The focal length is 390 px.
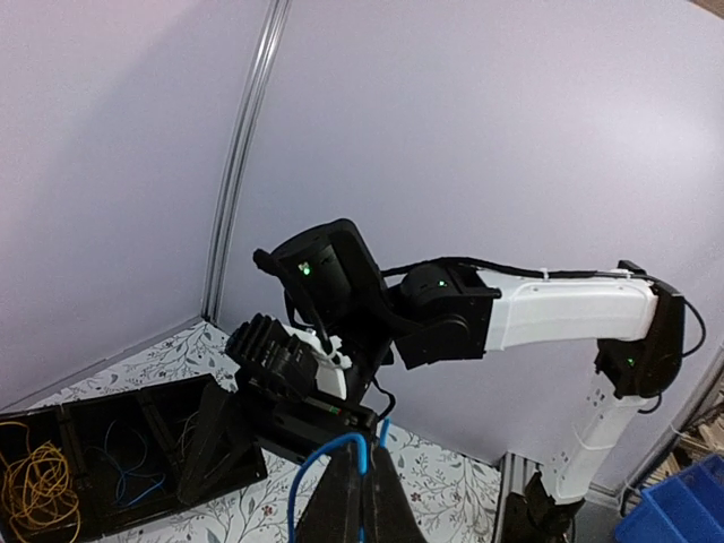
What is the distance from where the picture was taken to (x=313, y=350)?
0.190 metres

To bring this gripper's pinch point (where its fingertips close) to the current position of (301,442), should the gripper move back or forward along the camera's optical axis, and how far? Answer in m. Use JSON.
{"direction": "forward", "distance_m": 0.141}

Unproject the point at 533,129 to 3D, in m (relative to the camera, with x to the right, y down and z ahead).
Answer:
(0.280, -0.220, 0.550)

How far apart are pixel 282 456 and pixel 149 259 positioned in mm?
539

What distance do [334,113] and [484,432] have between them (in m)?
0.681

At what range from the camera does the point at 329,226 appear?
28.4 centimetres

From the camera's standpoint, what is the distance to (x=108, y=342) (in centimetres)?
60.5

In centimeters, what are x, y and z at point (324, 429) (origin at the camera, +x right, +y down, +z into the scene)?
(-2.1, 9.7, 21.5)

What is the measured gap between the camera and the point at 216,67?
60.1 centimetres

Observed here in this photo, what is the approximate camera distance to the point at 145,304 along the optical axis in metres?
0.676

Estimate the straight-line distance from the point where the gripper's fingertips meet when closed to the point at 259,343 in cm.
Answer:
9.0

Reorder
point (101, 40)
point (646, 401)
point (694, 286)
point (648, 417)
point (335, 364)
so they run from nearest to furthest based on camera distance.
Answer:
point (335, 364) → point (646, 401) → point (101, 40) → point (694, 286) → point (648, 417)

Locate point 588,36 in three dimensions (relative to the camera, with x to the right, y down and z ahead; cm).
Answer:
(37.4, -37.3, 47.3)

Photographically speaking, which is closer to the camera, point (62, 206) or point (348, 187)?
point (62, 206)

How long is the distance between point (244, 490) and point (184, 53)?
67.7 cm

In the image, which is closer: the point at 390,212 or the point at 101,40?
the point at 101,40

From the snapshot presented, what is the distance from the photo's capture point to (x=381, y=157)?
656 mm

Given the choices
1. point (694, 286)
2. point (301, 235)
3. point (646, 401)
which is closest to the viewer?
point (301, 235)

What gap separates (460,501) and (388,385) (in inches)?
11.00

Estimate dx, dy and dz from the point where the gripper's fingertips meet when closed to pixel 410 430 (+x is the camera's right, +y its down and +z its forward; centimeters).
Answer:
(10.7, 29.2, 66.3)

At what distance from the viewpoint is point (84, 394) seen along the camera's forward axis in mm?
500

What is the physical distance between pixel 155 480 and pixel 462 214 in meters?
0.622

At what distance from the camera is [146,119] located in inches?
20.40

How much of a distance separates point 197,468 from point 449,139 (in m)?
0.581

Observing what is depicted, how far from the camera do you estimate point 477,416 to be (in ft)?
2.274

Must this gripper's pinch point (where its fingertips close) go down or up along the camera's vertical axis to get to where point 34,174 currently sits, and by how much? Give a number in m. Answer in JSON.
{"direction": "up", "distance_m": 0.173}

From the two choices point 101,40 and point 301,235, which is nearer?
point 301,235
